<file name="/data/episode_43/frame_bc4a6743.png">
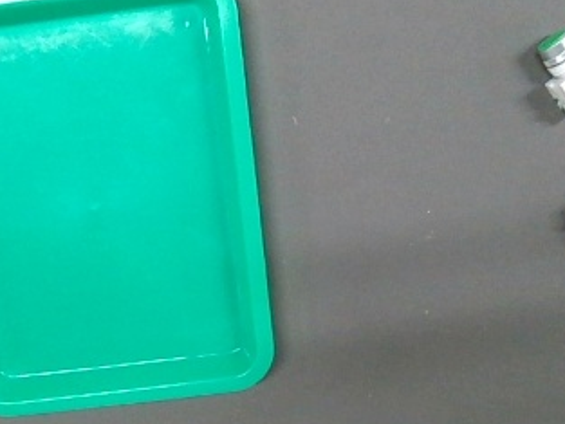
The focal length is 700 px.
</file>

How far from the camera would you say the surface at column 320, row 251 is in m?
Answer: 0.587
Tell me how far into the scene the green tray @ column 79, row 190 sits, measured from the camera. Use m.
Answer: 0.558
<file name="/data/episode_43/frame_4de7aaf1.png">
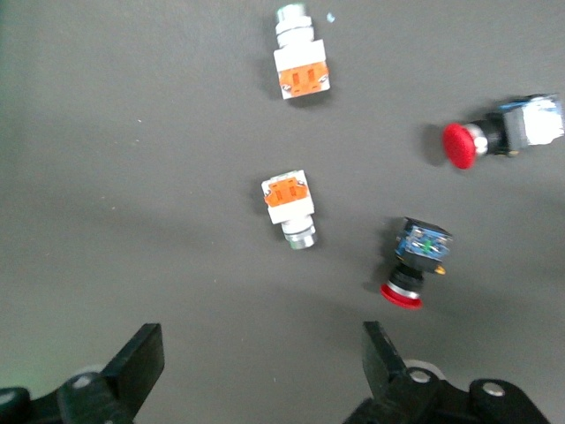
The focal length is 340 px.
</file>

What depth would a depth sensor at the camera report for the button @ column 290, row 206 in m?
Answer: 0.281
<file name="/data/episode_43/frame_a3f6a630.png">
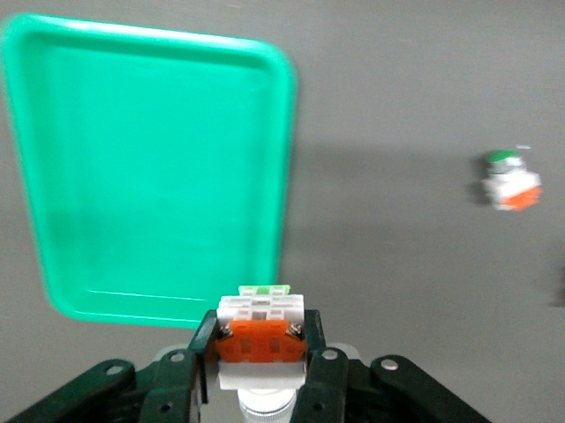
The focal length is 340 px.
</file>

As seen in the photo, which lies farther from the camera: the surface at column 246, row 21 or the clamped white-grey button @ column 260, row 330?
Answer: surface at column 246, row 21
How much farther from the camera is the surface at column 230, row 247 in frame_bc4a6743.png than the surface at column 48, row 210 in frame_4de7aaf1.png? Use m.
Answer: 0.254
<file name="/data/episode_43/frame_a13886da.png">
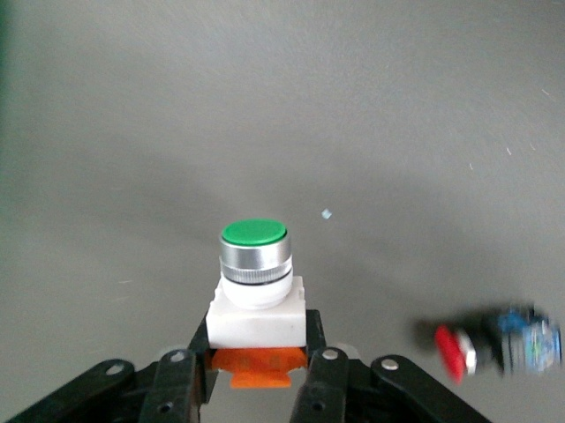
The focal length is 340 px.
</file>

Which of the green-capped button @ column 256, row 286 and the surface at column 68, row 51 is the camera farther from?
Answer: surface at column 68, row 51
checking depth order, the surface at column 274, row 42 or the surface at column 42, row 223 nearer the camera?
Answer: surface at column 274, row 42
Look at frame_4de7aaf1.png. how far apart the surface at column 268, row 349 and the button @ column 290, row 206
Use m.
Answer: 0.172
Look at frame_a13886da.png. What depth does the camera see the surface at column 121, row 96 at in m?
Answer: 0.240
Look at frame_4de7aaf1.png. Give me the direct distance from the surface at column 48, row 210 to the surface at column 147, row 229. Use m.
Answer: 0.097
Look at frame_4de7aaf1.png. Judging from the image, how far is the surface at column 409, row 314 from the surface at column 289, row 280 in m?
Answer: 0.127
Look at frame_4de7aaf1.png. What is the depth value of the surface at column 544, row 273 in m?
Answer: 0.322
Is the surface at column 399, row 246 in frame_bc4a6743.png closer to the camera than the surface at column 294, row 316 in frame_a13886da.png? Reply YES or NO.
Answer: NO
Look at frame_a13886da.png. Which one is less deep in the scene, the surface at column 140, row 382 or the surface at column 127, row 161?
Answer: surface at column 140, row 382
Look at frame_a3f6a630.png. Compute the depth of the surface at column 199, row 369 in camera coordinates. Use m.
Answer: 0.123
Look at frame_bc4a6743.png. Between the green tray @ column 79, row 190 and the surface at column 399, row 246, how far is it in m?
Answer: 0.265
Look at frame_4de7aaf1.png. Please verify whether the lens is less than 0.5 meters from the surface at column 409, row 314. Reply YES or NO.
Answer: YES
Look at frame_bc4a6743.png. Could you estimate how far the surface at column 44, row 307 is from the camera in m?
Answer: 0.573
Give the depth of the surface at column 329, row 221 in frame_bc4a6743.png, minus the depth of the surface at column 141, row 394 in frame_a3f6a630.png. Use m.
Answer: 0.477
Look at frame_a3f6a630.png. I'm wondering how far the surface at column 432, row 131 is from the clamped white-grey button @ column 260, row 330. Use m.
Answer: 0.317
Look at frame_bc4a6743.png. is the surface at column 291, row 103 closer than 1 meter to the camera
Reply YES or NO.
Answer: YES
